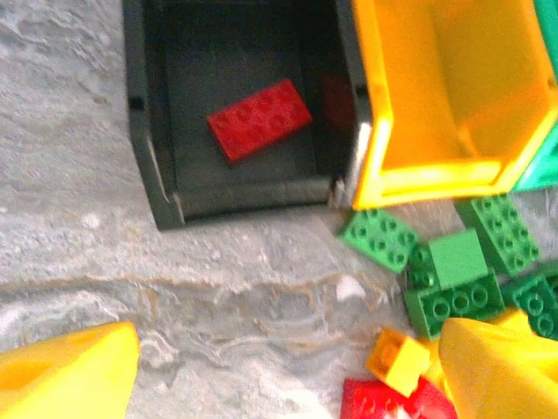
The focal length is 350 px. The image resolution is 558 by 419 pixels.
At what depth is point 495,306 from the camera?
24.2 cm

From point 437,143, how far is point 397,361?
16.5 cm

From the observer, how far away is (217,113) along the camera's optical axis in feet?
0.737

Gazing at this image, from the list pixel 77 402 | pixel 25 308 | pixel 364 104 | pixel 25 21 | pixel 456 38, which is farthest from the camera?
pixel 456 38

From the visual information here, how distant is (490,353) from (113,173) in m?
0.228

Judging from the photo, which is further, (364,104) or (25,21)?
(25,21)

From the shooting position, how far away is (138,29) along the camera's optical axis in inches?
6.52

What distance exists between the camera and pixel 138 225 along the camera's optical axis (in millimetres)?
228

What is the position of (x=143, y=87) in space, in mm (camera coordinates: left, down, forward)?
(63, -57, 162)

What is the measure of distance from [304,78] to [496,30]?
0.132 m

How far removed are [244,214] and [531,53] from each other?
20.1cm

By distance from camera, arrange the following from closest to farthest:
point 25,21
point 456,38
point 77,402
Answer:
point 77,402, point 25,21, point 456,38

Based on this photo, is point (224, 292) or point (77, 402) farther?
point (224, 292)

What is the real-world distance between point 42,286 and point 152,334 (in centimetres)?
7.3

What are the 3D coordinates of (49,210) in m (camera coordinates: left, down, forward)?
(0.146, 0.001, 0.220)

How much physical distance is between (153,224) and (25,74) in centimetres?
13.0

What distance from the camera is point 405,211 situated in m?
0.263

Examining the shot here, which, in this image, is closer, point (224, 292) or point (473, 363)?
point (473, 363)

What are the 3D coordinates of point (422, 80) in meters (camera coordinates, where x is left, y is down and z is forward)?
(-0.115, -0.104, 0.276)

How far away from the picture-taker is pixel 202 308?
22.8cm

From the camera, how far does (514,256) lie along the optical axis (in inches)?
9.89

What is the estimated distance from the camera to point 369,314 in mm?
247

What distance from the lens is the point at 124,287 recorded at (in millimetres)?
221
